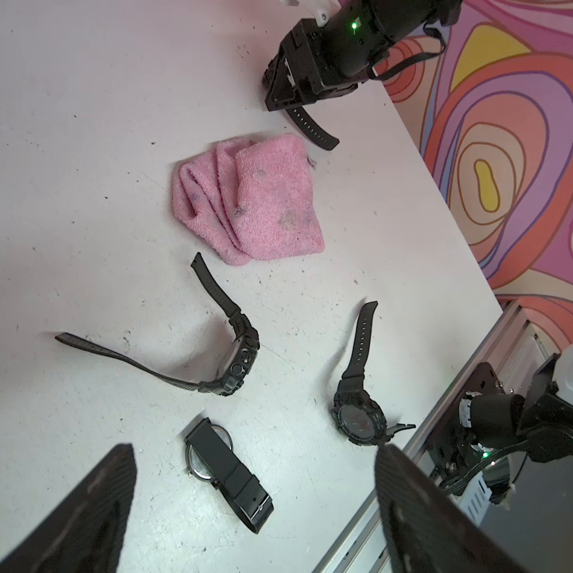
Where is the soft pink cloth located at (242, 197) relative to my fingertips, in my own frame, in cm? Digits only. Count right and up and forward as positive.
[-0.9, 1.7, 24.7]
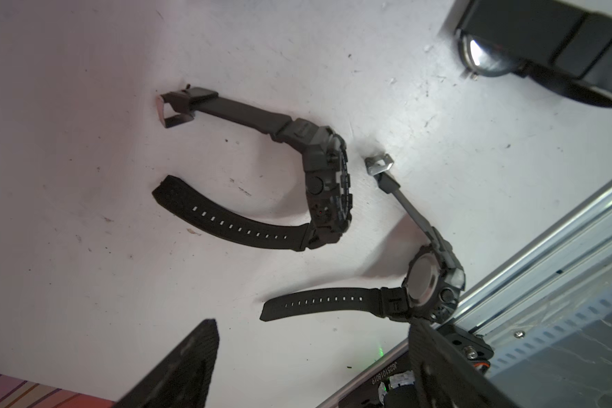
Where is the perforated strap located at (175, 195) relative to my fingertips, in my own frame, in cm? Digits only. Use signs: + is right and up and forward.
[-8.8, 2.5, 7.4]
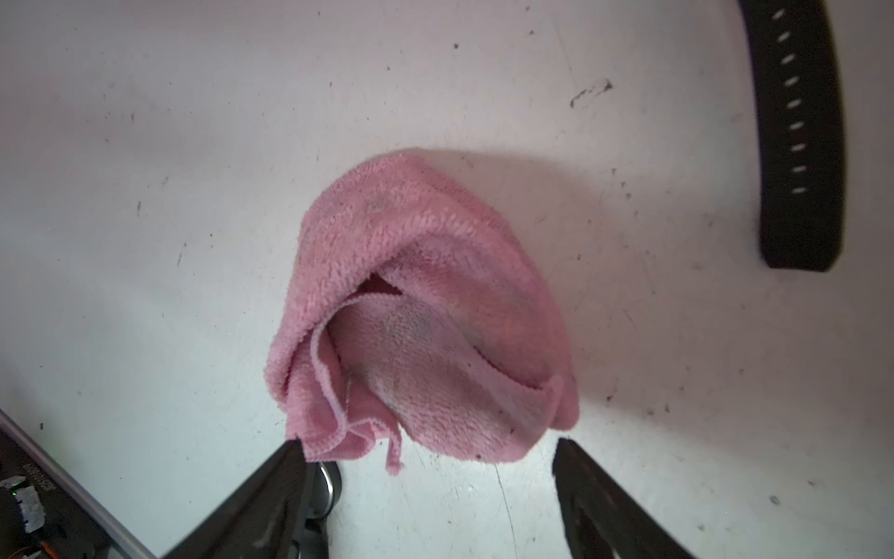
Where is the pink cloth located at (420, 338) relative to my fingertips, in my own frame, in cm? Digits only. Positive means right and up and forward.
[-0.6, 0.5, 4.9]
